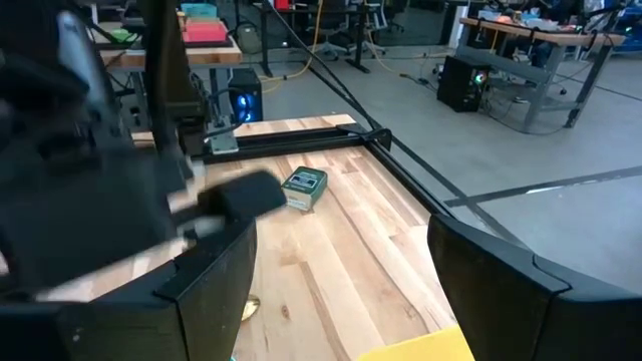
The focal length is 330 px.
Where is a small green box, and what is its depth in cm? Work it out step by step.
Position in the image: (304, 186)
Edges: (290, 175), (318, 197)
Size in pixels = sqrt((318 - 290)^2 + (197 - 175)^2) = 36 px
Actual size ≈ 6.2 cm
Depth = focal length * actual size / size in pixels = 330 * 6.2 / 36 = 56.8 cm
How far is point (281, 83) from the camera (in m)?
4.00
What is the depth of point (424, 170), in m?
2.40
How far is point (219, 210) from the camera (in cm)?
18.4
